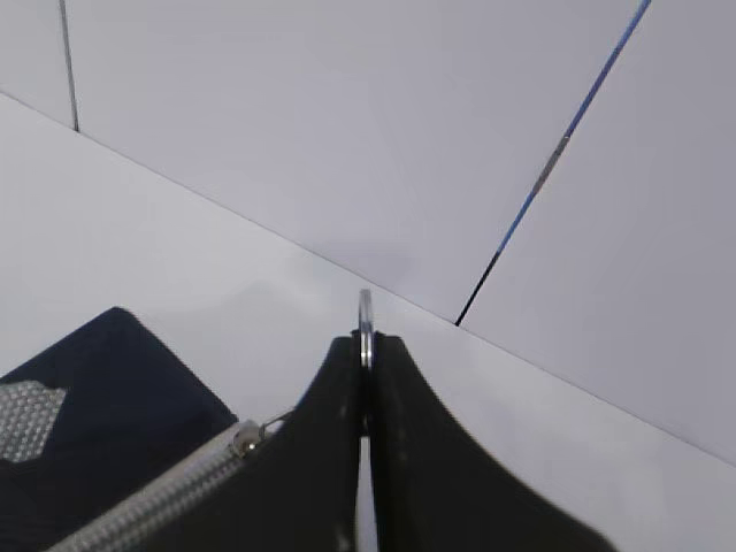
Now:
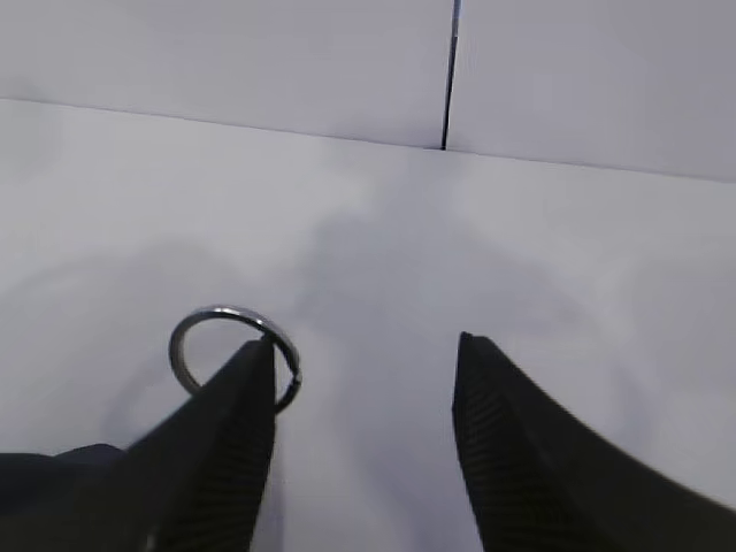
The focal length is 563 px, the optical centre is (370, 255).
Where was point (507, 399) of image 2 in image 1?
on the gripper
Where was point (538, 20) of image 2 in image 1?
[562, 269]
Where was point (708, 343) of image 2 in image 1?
out of view
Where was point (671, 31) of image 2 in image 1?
[652, 312]
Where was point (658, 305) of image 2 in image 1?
[592, 515]
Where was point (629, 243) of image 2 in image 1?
[582, 456]
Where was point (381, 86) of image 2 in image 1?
[428, 265]
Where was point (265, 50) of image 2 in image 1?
[352, 208]
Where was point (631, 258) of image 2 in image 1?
[581, 469]
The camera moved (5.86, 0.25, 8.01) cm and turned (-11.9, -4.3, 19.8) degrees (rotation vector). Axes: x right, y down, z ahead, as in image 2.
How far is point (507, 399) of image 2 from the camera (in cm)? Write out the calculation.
Match in image 1: it moves with the camera, so can't triangulate
Depth ≈ 9.0 cm
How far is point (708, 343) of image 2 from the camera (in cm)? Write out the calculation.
Match in image 1: out of view, so can't triangulate
Depth ≈ 30.8 cm
